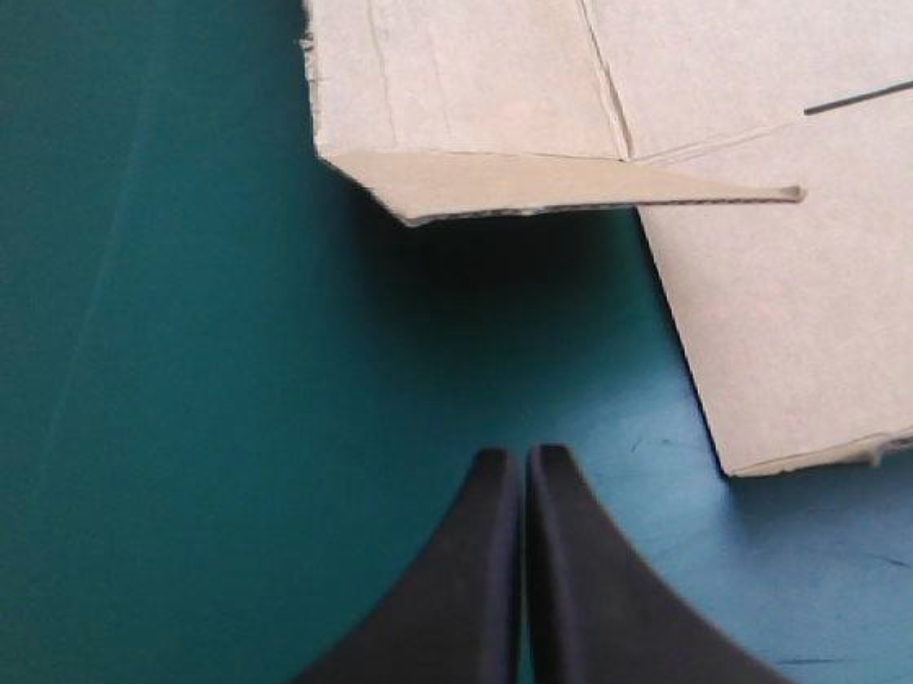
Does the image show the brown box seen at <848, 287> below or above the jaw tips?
above
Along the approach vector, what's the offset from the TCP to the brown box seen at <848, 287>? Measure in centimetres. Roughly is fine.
about 11 cm
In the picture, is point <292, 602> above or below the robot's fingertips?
below
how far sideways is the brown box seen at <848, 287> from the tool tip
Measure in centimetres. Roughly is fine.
9 cm right
